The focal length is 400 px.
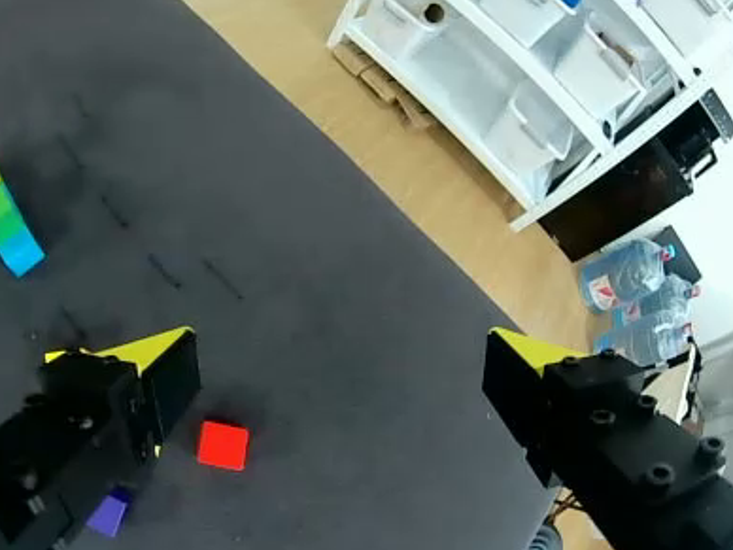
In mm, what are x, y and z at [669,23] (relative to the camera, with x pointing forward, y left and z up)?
(715, -884, 647)

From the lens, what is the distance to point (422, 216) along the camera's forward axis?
53.57 inches

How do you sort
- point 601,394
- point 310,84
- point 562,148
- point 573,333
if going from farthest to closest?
1. point 573,333
2. point 310,84
3. point 562,148
4. point 601,394

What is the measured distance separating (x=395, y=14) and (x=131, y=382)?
4.930 ft

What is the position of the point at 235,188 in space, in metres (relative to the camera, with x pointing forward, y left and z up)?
(0.334, 0.116, 0.074)

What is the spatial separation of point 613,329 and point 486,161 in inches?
36.40

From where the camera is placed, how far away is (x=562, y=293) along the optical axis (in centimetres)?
153.1

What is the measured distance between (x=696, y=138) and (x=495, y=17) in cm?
91.7

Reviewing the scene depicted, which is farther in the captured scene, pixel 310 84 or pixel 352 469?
pixel 310 84

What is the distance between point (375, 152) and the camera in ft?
4.49

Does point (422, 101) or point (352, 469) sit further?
point (422, 101)

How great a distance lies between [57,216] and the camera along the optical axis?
25.1cm

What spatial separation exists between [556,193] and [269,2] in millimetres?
1455

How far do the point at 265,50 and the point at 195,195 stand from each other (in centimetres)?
129.7

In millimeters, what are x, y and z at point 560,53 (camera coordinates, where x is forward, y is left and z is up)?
(1103, -683, 726)

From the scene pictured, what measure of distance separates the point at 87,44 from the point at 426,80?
4.357ft

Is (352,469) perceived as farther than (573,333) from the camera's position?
No

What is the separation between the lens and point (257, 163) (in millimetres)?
351

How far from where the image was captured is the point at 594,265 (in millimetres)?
1545

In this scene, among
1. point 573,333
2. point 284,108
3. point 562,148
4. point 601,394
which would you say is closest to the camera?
point 601,394

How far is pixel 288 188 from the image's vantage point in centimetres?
35.7

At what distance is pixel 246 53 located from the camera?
1.28 meters

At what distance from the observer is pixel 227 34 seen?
4.159 ft
